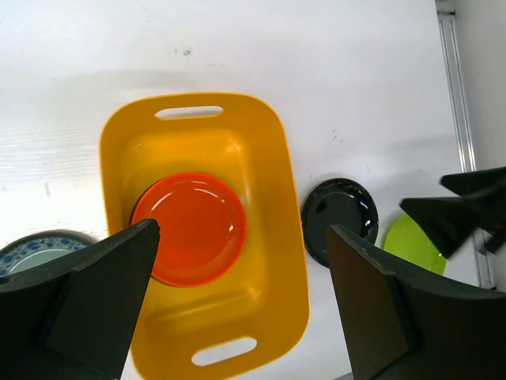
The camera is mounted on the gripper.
What's the forward offset of the orange plate located at (199, 214) from the fingertips along the tool axis in cm? Use a full sentence. -> For the fingertips to be even with the orange plate located at (199, 214), the arm must advance 16.7 centimetres.
With respect to the gripper, is the blue-patterned plate located at (35, 249) located on the left or on the right? Use a full sentence. -> Relative to my fingers, the blue-patterned plate located at (35, 249) is on my left.
How far is the orange plate located at (199, 214) displaced sideways from the gripper fingers in cm? Use a full sentence. -> Measured sideways from the fingers, the position of the orange plate located at (199, 214) is 6.9 centimetres left.
Can you tell me the distance from the gripper's fingers to the black plate located at (337, 202) in cm? Use a full sentence. -> Distance from the claw tips to the black plate located at (337, 202) is estimated at 39.8 centimetres.
Can you tell how far the blue-patterned plate located at (35, 249) is from the camera in cm? Use a full sentence. -> As far as I can tell, the blue-patterned plate located at (35, 249) is 37.6 centimetres from the camera.
